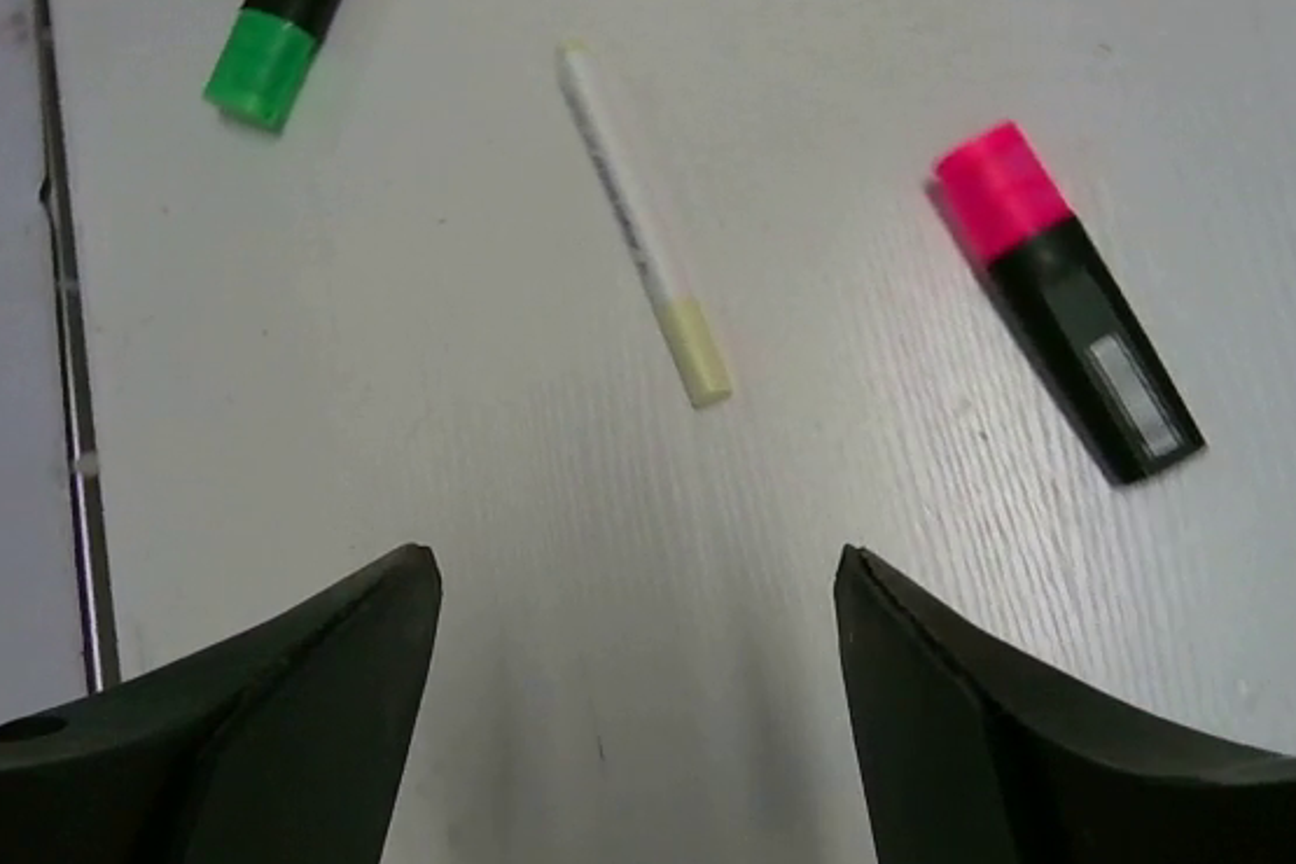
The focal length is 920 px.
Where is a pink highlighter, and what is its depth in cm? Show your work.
Position in the image: (1037, 262)
Opposite edges: (967, 142), (1161, 470)
Apparent size = sqrt((1161 - 967)^2 + (470 - 142)^2) = 381 px
Physical size: about 10.3 cm
Depth = focal length * physical size / apparent size = 920 * 10.3 / 381 = 24.9 cm
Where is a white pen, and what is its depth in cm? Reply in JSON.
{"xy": [638, 199], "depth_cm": 27.9}
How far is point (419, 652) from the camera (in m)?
0.143
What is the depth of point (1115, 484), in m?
0.251
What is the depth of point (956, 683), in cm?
9.2
